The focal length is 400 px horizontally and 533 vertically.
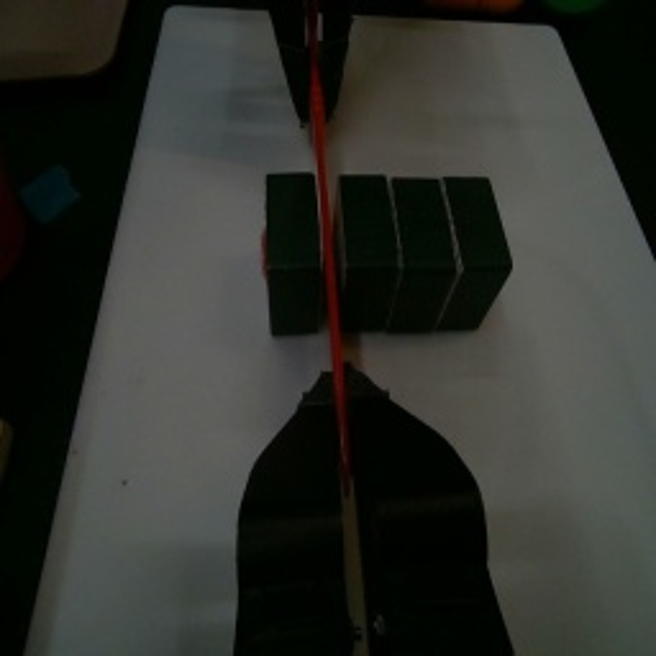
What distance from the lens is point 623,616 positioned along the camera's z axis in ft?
0.461

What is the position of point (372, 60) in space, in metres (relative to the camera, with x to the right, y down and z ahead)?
(0.027, -0.127, 0.242)

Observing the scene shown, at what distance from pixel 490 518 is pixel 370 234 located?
0.093 m

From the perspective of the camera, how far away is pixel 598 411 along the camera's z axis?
16.9cm

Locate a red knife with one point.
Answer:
(331,265)

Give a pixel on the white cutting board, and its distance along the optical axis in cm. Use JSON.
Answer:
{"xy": [183, 413], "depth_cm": 15.5}

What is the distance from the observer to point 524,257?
0.640ft

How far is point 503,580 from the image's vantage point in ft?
0.467

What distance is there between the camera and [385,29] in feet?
0.834

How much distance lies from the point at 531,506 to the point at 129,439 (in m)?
0.157

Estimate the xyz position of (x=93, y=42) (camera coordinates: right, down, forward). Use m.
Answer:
(-0.141, -0.131, 0.234)

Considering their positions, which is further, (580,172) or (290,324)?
(580,172)

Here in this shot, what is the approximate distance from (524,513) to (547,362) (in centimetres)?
5.4

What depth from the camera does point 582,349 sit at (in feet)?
0.587

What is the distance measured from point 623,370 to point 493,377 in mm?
63

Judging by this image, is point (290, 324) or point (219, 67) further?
point (219, 67)

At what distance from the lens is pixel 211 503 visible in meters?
0.144

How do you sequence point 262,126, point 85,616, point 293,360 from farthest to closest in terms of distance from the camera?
1. point 262,126
2. point 293,360
3. point 85,616

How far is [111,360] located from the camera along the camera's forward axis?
16.2 centimetres
